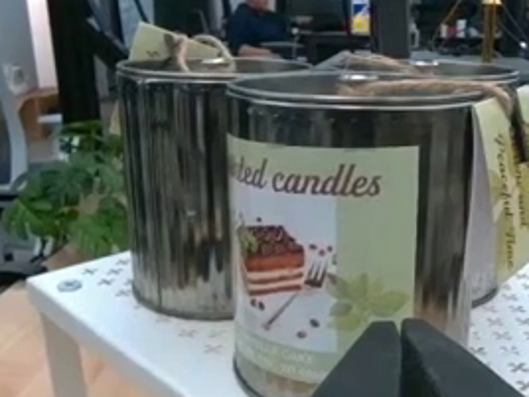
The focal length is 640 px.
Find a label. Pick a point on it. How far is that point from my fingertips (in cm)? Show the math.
Where the fingertips would meet: pixel (401, 345), depth ≈ 10.9 cm
Label: pixel (326, 202), depth ≈ 15.6 cm
Forward = object depth - fingertip depth = 15.6 - 10.9 = 4.7 cm
Right of the fingertips ≈ -1.4 cm
Down from the fingertips ≈ -2.7 cm
Distance = √(forward² + right² + down²) = √(4.7² + (-1.4)² + (-2.7)²) = 5.6 cm
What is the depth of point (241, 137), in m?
0.164
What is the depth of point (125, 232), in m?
0.612
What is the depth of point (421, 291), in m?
0.167
